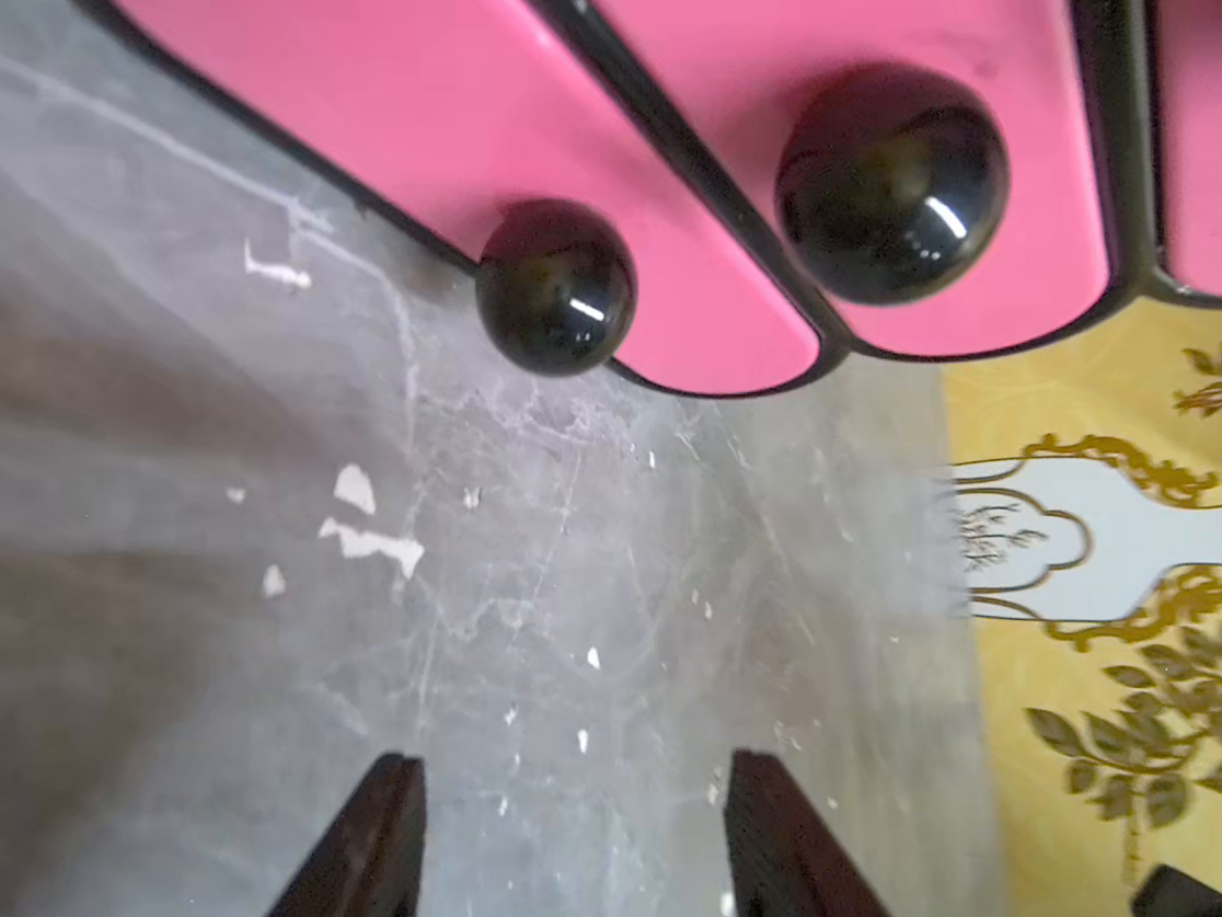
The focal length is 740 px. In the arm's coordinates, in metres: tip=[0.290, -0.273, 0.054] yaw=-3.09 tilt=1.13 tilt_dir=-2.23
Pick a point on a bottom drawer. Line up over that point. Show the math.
Bottom drawer: at (376, 60)
Spot straight below the gripper: (330, 754)
Error right in the picture ≈ -0.029 m (measured parallel to the ground, though from here the point appears right of the landing spot)
Error up in the picture ≈ 0.094 m
Picture right, in the arm's axes = (cos(yaw), sin(yaw)) = (cos(-3.09), sin(-3.09)) = (-0.999, -0.052)
Picture up, in the arm's axes = (-sin(yaw), cos(yaw)) = (0.052, -0.999)
Move = error right × picture right + error up × picture up = -0.029 × (-0.999, -0.052) + 0.094 × (0.052, -0.999) = (0.034, -0.092) m
New position = tip + move = (0.290, -0.273) + (0.034, -0.092) = (0.324, -0.365) m
Length of the move = √(0.034² + (-0.092)²) = 0.098 m
Lined up already (within 0.02 m)? 0.098 ≥ 0.02, so no
